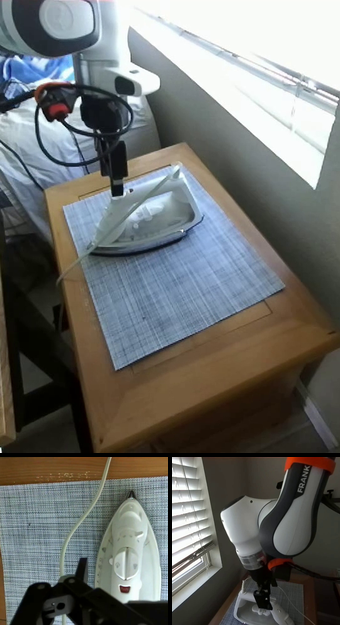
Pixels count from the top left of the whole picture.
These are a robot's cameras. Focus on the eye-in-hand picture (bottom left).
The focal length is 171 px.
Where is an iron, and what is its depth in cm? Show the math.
Pixel: (150, 561)
Edge pixels: (100, 546), (157, 546)
Size in the image = 157 - 100 = 57 px
True size ≈ 9.0 cm
Distance = focal length × true size / size in the image = 171 × 9.0 / 57 = 27.0 cm
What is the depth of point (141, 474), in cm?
27.8
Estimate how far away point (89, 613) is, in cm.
9.5
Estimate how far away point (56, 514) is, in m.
0.32
